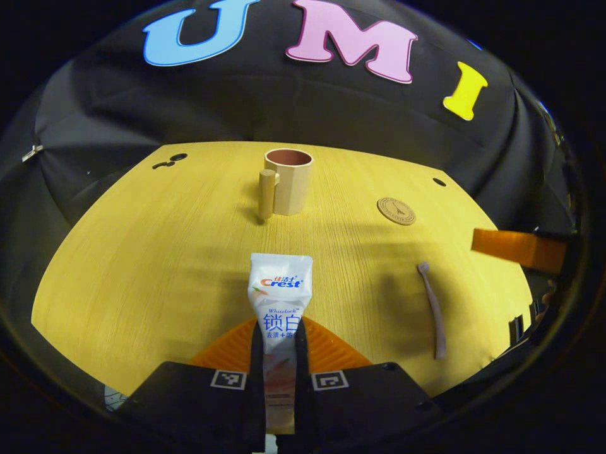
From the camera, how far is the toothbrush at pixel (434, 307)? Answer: Approximately 22.5 centimetres
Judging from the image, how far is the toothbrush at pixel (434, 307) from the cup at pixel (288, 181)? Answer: Approximately 29.9 centimetres
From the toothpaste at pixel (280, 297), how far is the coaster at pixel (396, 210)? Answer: Approximately 34.7 centimetres
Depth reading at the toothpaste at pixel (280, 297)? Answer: Approximately 12.8 centimetres
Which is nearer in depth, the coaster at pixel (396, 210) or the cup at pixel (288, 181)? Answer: The cup
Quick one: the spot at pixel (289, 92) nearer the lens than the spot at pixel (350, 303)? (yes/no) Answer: No
